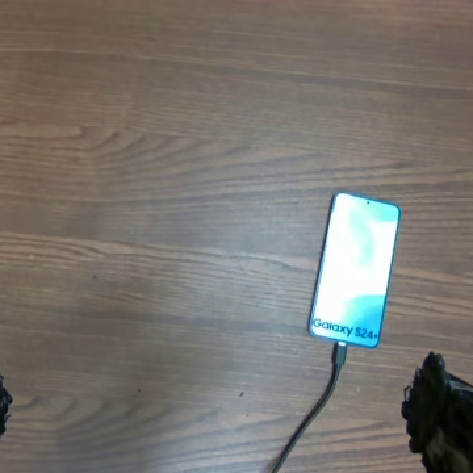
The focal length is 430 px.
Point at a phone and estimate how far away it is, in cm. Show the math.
Position in the image: (361, 234)
Opposite edges: (342, 342), (369, 199)
Span in pixels = √((369 − 342)² + (342 − 199)²) = 146 px
True span ≈ 15.6 cm
Depth = focal length × true span ÷ span in pixels = 430 × 15.6 ÷ 146 = 45.9 cm
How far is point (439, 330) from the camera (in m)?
0.459
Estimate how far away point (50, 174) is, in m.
0.456
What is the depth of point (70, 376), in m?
0.428
